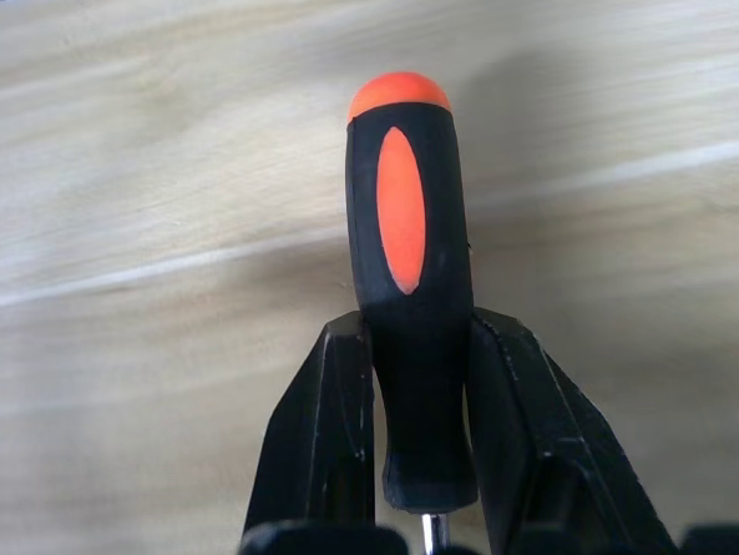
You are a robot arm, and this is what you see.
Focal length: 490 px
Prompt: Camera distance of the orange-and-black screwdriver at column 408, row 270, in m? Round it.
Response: 0.09

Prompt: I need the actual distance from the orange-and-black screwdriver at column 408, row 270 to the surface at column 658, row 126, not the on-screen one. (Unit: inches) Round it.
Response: 3

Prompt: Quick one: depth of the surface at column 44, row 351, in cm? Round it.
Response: 13

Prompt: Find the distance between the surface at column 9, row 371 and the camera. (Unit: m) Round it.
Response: 0.13

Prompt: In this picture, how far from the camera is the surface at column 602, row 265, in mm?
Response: 116

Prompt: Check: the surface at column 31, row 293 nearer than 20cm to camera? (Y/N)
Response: Y.

